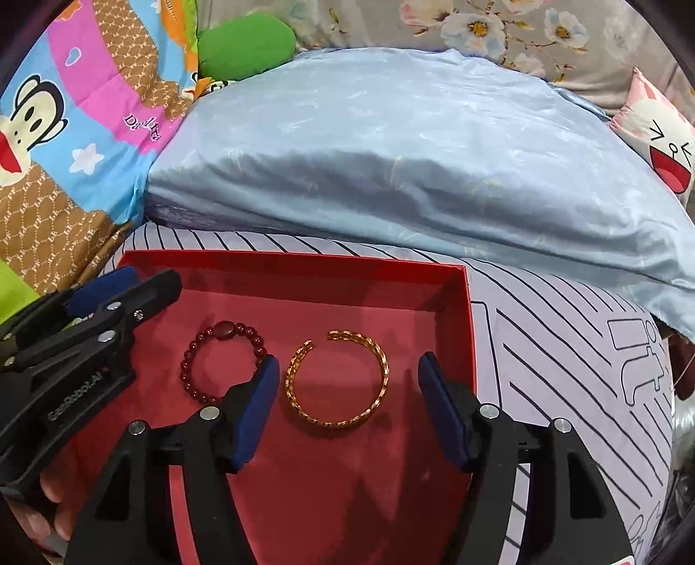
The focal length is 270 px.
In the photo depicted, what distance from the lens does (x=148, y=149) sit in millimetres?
304

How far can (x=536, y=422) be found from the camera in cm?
12.1

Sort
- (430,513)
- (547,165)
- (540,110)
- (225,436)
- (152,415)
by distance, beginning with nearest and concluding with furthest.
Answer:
(225,436)
(430,513)
(152,415)
(547,165)
(540,110)

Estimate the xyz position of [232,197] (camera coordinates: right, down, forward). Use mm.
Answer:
(-141, -114, 290)

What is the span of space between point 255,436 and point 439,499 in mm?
105

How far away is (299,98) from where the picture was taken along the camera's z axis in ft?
1.15

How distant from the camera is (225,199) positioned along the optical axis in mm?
292

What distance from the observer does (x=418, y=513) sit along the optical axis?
4.09 inches

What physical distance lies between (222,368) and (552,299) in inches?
9.71

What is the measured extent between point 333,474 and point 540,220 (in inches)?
11.03

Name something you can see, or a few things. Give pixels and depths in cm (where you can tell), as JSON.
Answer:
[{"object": "dark red bead bracelet", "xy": [224, 367]}, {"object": "striped sheet", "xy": [565, 348], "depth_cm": 14.4}, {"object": "open gold bangle", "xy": [339, 380]}]

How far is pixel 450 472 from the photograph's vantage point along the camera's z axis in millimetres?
113

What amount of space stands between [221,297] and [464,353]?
0.17 metres

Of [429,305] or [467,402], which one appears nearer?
[467,402]

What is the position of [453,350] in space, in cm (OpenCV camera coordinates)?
(5.6, 3.1, 13.4)

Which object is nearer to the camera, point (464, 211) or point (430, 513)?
point (430, 513)

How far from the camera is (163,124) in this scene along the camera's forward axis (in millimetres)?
340

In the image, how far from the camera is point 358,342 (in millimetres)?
161
